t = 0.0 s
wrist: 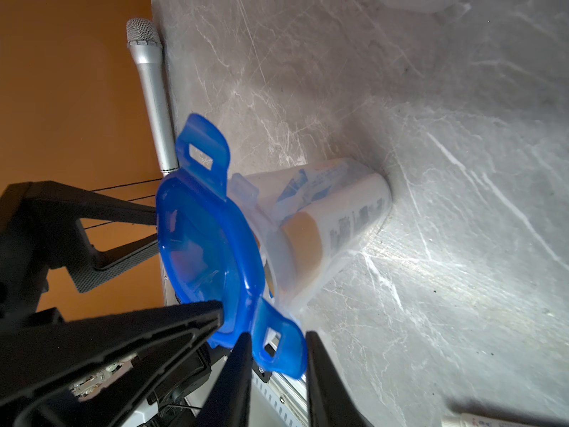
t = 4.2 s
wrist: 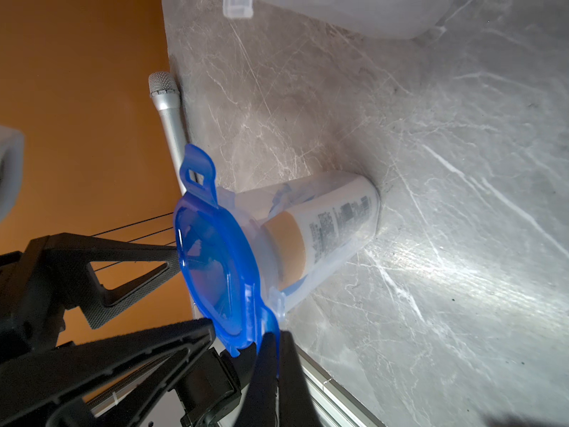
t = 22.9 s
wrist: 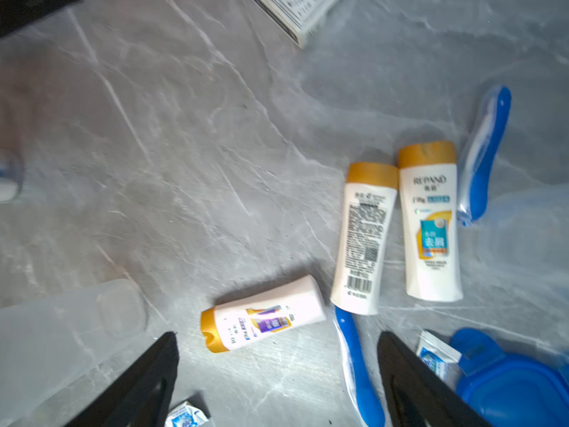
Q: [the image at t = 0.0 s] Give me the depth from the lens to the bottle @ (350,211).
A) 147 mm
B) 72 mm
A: A
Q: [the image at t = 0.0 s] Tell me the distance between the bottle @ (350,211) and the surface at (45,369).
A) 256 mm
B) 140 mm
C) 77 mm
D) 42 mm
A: B
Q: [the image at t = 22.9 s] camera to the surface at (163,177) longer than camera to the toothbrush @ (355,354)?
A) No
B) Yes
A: B
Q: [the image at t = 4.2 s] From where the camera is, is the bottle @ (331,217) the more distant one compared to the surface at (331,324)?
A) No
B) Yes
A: A
